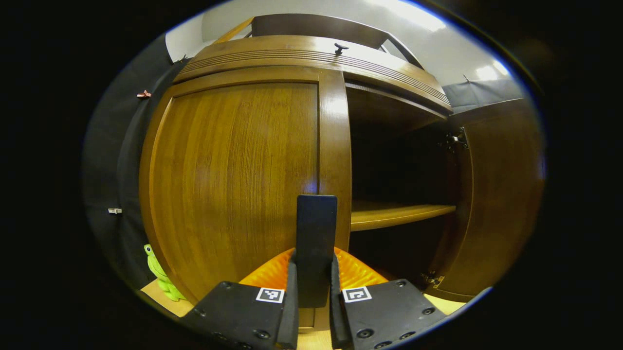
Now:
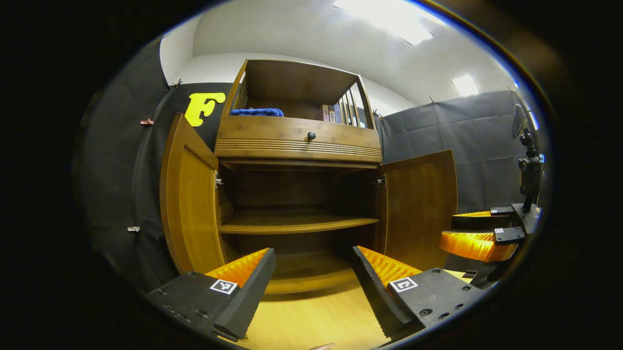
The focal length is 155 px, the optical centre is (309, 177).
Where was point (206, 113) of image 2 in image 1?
hidden
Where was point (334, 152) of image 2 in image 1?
[385, 75]
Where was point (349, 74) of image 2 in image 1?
[378, 30]
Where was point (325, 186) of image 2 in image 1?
[359, 159]
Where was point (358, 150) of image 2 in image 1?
[416, 84]
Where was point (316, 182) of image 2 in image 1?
hidden
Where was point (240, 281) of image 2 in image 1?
on the gripper
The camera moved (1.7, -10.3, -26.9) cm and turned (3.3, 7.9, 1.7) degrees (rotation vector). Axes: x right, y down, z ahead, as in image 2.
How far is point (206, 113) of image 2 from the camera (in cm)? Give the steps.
In image 1: hidden, so can't triangulate
Estimated depth ≈ 77.1 cm
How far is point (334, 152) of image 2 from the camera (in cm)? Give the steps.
In image 1: (385, 75)
Lens distortion: too large to triangulate
Estimated depth ≈ 48.6 cm
